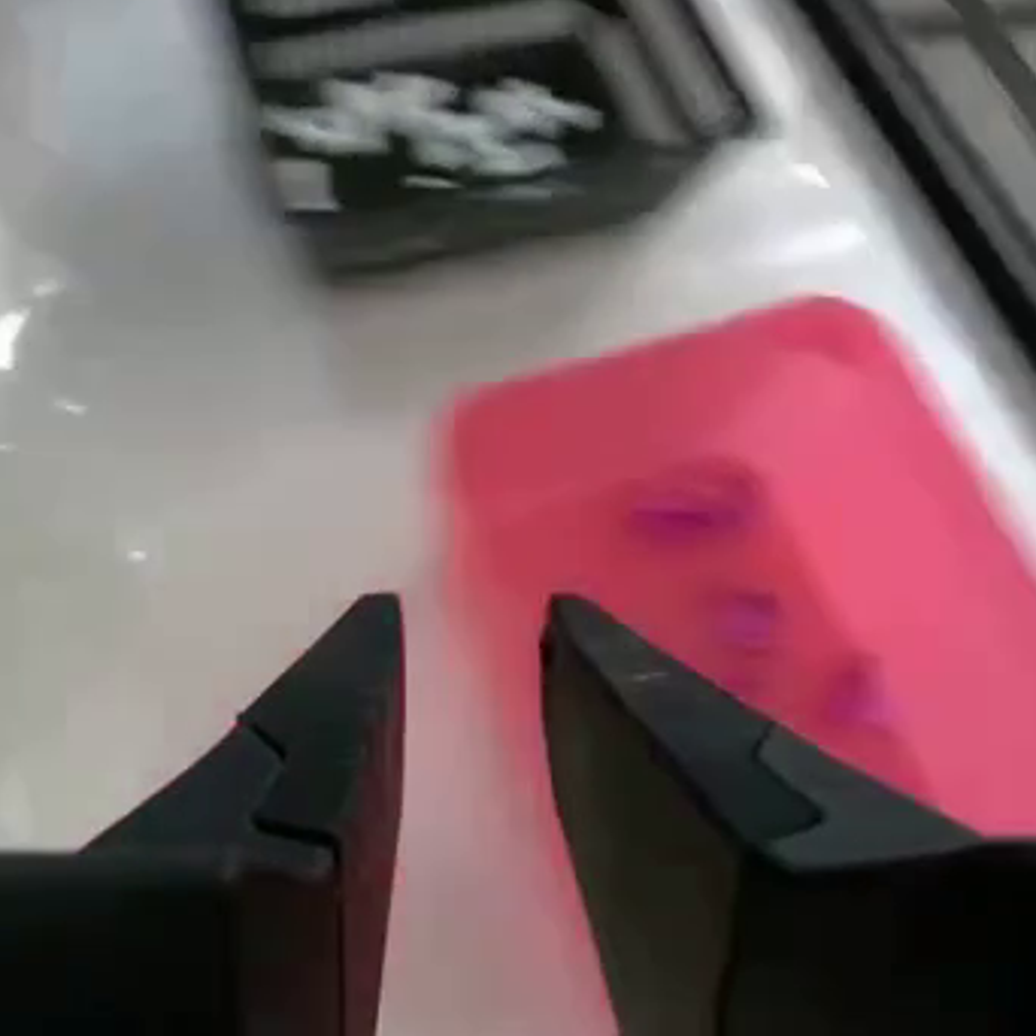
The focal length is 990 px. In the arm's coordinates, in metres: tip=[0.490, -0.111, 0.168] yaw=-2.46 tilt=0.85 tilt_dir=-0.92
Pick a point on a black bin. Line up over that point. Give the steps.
Black bin: pixel (468, 98)
Spot straight below the gripper: (419, 859)
Offset right in the picture: about 0.016 m
Offset up in the picture: about 0.252 m
Picture right, in the arm's axes = (cos(yaw), sin(yaw)) = (cos(-2.46), sin(-2.46)) = (-0.777, -0.630)
Picture up, in the arm's axes = (-sin(yaw), cos(yaw)) = (0.630, -0.777)
Move = offset right * picture right + offset up * picture up = 0.016 * (-0.777, -0.630) + 0.252 * (0.630, -0.777) = (0.146, -0.206) m
Goal = tip + move = (0.490, -0.111) + (0.146, -0.206) = (0.636, -0.317) m
Length of the move = sqrt(0.146^2 + (-0.206)^2) = 0.252 m
Lined up before moving (within 0.02 m)? 0.252 >= 0.02, so no
